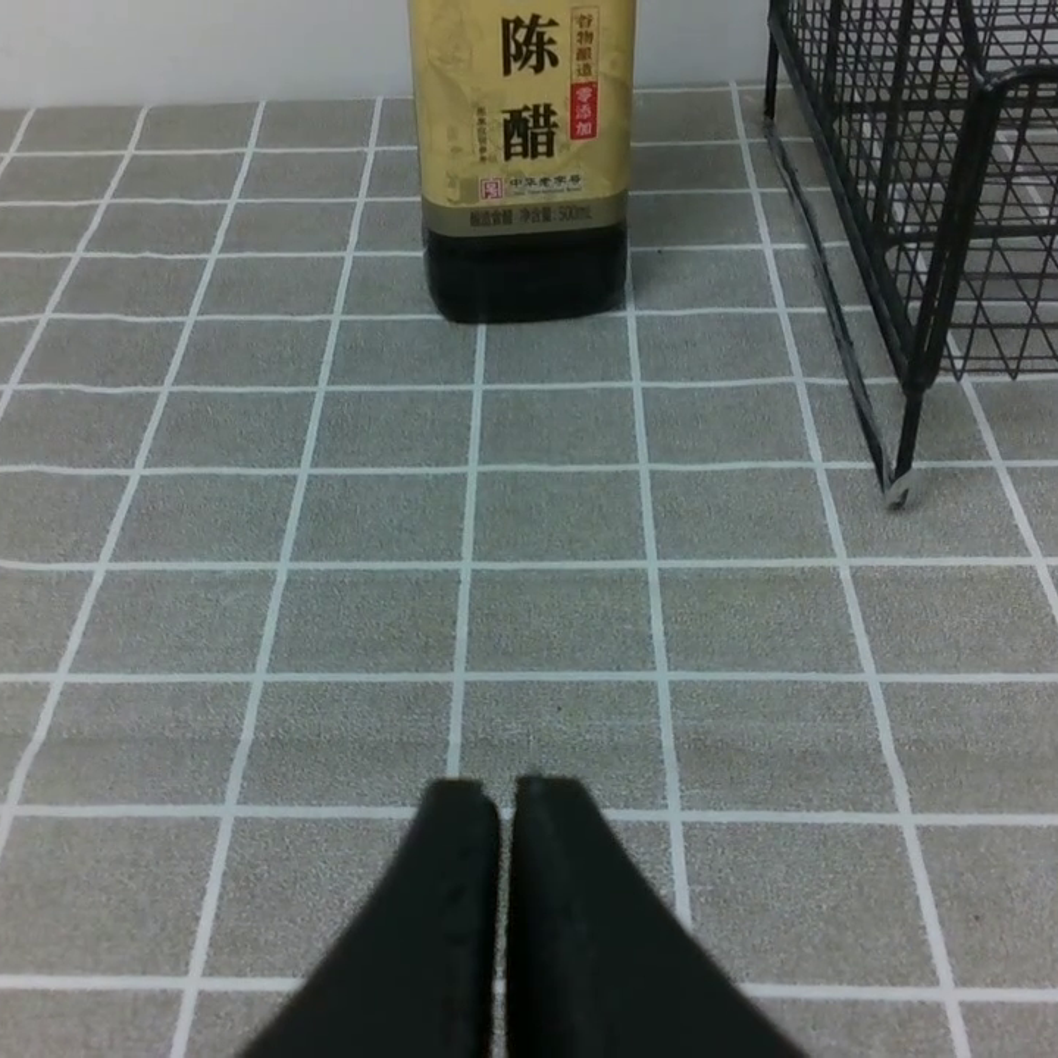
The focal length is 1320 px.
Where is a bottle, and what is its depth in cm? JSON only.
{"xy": [517, 60], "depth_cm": 36.2}
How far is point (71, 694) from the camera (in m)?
0.313
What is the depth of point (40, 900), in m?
0.273
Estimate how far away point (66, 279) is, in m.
0.452
